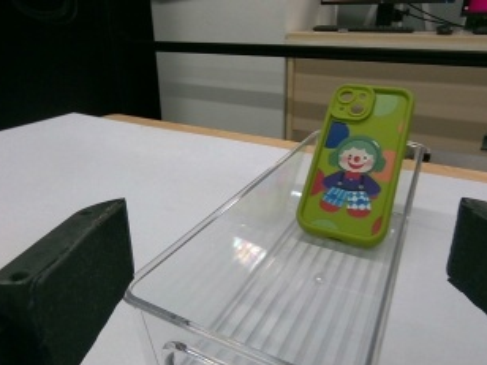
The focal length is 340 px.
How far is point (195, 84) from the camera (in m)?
1.770
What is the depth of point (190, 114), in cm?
185.5
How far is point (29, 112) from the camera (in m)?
1.360
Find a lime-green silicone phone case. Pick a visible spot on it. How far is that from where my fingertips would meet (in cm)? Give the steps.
Where the fingertips would meet: pixel (286, 215), depth ≈ 11.2 cm
Lime-green silicone phone case: pixel (345, 206), depth ≈ 29.3 cm
Forward = object depth - fingertip depth = 29.3 - 11.2 = 18.1 cm
Right of the fingertips ≈ 6.5 cm
Down from the fingertips ≈ 0.5 cm
Straight-line distance = √(forward² + right² + down²) = √(18.1² + 6.5² + 0.5²) = 19.2 cm
